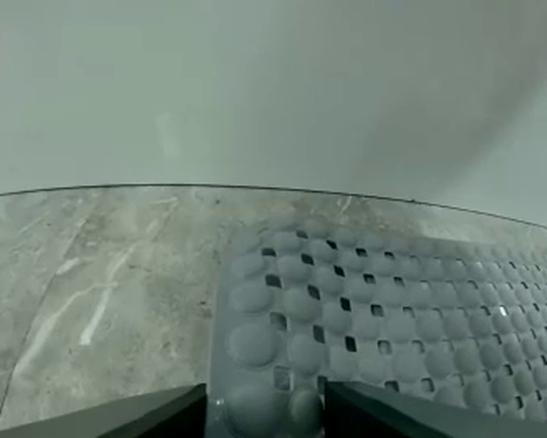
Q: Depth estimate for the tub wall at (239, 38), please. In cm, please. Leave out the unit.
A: 17.2
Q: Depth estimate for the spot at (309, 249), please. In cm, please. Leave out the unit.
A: 15.9
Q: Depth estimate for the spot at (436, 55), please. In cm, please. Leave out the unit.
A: 17.2
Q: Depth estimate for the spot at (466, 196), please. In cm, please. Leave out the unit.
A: 26.7
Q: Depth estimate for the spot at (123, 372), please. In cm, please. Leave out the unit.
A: 11.9
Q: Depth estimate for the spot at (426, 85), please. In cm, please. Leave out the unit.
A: 19.1
